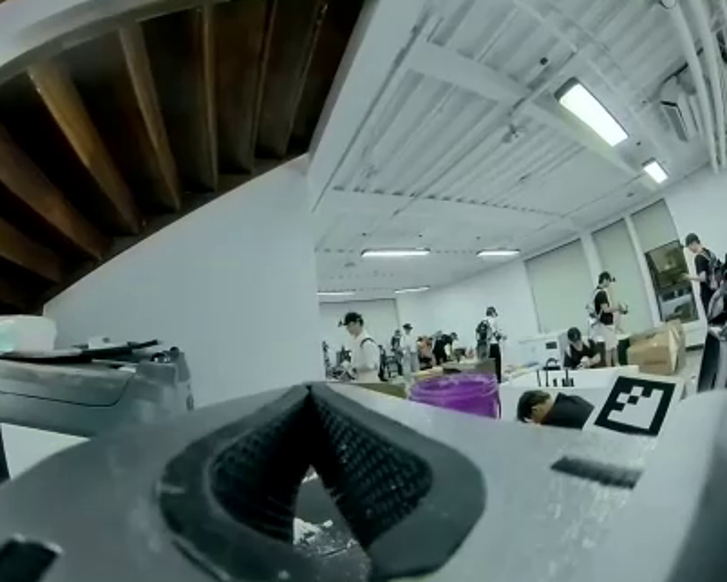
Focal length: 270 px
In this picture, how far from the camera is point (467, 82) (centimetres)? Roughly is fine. about 136 centimetres
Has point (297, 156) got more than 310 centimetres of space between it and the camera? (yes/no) no
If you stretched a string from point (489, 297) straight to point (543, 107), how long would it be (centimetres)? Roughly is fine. about 487 centimetres
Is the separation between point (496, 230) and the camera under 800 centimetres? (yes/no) yes
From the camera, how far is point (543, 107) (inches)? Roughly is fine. about 63 inches
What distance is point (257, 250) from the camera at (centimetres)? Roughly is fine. about 170 centimetres
